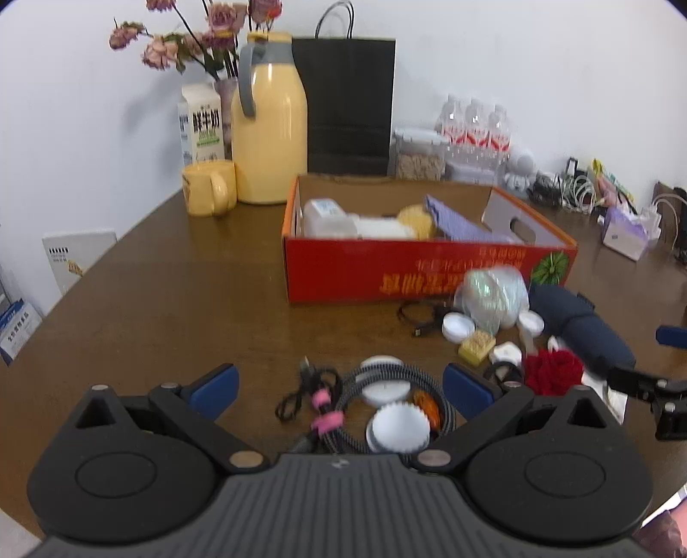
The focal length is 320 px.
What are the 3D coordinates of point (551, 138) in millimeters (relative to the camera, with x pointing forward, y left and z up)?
(683, -585, 412)

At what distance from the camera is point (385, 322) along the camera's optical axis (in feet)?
0.944

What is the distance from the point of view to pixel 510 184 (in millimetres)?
725

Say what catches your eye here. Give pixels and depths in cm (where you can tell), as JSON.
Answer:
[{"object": "yellow thermos", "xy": [269, 137], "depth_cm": 48.1}, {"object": "coiled braided cable", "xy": [448, 413]}, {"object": "yellow mug", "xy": [208, 186], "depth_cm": 46.2}, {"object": "white bottle", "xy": [324, 216], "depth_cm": 31.7}, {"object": "red cardboard box", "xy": [369, 268], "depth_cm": 28.4}]

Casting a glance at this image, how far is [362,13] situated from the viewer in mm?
538

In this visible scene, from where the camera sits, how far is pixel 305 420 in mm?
202

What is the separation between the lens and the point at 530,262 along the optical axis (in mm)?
296

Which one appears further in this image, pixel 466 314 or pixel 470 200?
pixel 470 200

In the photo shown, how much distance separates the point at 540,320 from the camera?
279 millimetres

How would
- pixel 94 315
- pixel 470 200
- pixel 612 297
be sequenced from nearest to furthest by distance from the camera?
pixel 94 315 < pixel 612 297 < pixel 470 200

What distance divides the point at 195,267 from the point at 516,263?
0.361 metres

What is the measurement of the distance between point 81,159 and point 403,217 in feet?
3.196

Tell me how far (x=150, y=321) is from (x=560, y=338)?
404 millimetres

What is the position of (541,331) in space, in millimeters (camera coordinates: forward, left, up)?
(274, -200, -45)

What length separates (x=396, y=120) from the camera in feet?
2.261

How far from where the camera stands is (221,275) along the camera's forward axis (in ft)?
1.130

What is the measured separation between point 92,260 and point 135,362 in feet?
3.099

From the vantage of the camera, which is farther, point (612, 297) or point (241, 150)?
point (241, 150)
